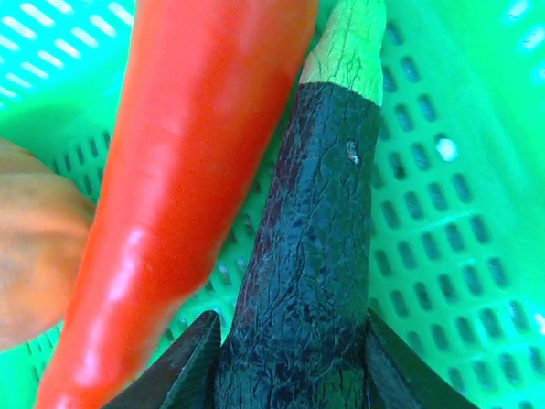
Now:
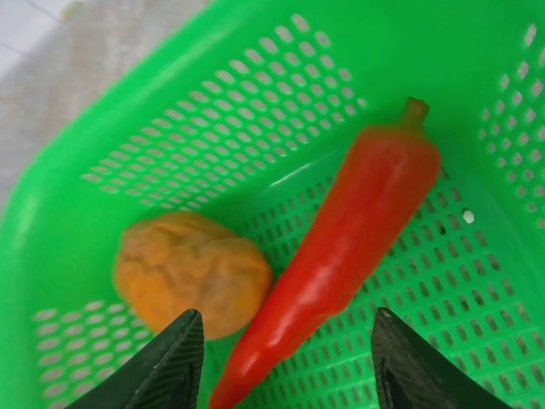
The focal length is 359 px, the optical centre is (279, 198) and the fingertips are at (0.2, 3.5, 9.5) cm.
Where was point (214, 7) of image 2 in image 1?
out of view
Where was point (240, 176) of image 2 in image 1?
[51, 59]
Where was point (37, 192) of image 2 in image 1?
out of view
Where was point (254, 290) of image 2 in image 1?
[57, 273]
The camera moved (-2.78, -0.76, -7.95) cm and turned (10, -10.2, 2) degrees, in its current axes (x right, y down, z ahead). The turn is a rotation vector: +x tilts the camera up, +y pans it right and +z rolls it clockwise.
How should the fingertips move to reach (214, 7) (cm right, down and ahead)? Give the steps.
In image 1: out of view, so can't triangulate
Depth by eye ~ 13.1 cm
Right of the camera = (x - centre x) * depth / focal length = (214 - 279) * 13.1 / 359 = -2.4 cm
Down from the camera = (y - centre y) * depth / focal length = (7 - 198) * 13.1 / 359 = -7.0 cm
Offset = (right, down, depth) - fingertips = (-2.4, -7.0, 13.1) - (0.2, 3.5, 9.5) = (-2.6, -10.5, 3.6) cm
Would the fingertips close on that exact spot? no
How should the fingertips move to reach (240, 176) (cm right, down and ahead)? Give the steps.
In image 1: (51, 59)
Lens distortion: small
Without the rotation = (51, 59) rotated by (-10, 10.2, -2) degrees = (137, 142)
Disparity in x = 137 - 240 = -103 px
Pixels from centre = 137 - 279 = -142 px
Depth = (focal length * move right - pixels from centre * move ahead) / disparity = (359 * (-2.78) - (-142) * (-7.95)) / (-103) = (-998.02 - 1128.9) / (-103) = -2126.92 / (-103) = 20.6 cm
Right of the camera = (x - centre x) * depth / focal length = (240 - 279) * 20.6 / 359 = -2.2 cm
Down from the camera = (y - centre y) * depth / focal length = (176 - 198) * 20.6 / 359 = -1.3 cm
Offset = (right, down, depth) - fingertips = (-2.2, -1.3, 20.6) - (0.2, 3.5, 9.5) = (-2.4, -4.8, 11.1) cm
Would the fingertips close on that exact spot? no
